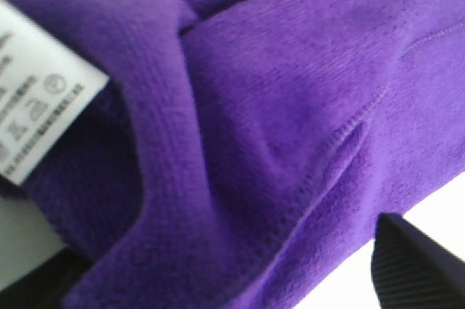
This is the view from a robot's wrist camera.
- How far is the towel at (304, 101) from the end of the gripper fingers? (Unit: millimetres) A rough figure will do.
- 44 mm.
